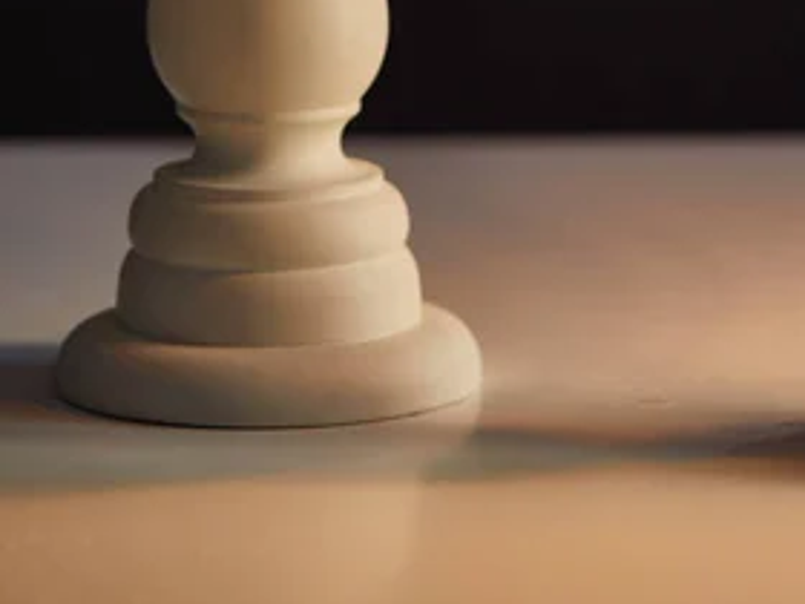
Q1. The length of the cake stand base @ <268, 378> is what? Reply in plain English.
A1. 0.12 m end to end.

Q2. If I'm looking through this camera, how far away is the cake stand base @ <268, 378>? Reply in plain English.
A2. It's about 1.46 m away.

